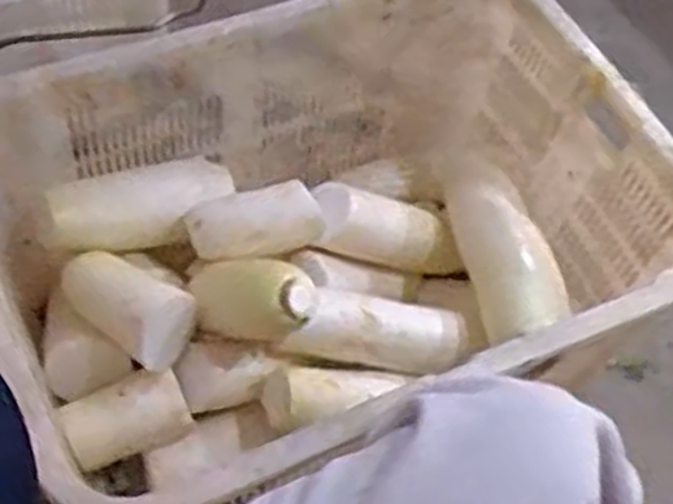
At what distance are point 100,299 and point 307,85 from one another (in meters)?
0.336

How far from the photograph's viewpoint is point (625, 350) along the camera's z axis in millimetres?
1192

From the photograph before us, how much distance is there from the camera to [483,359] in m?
0.801

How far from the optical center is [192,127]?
3.449ft

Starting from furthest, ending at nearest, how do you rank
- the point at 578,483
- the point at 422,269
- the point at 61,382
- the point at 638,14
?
the point at 638,14 > the point at 422,269 > the point at 61,382 > the point at 578,483

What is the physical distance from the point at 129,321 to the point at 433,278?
1.266 ft

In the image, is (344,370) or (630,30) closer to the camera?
(344,370)

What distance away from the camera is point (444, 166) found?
1.213 metres

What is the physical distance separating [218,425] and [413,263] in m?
0.299

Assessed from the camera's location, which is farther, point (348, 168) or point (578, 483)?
point (348, 168)

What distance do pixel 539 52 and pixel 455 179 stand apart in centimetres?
18.6

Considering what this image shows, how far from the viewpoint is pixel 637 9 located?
1.556 metres

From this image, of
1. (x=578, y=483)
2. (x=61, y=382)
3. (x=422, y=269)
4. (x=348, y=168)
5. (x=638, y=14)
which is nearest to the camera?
(x=578, y=483)

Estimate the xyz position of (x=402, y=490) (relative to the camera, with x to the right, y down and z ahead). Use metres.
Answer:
(0.041, 0.148, 0.589)

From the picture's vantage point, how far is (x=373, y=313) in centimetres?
100.0

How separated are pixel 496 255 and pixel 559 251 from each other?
3.29 inches

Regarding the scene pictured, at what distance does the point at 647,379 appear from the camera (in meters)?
1.180

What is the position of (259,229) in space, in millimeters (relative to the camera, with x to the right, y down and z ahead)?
(-83, -24, 1007)

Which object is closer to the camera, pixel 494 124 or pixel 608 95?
pixel 608 95

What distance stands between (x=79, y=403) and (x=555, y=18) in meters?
0.657

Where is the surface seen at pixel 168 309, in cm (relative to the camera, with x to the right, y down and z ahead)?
(-17.0, 5.8, 94.5)

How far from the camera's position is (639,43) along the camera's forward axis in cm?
153.5

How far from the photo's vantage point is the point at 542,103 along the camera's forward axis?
3.504ft
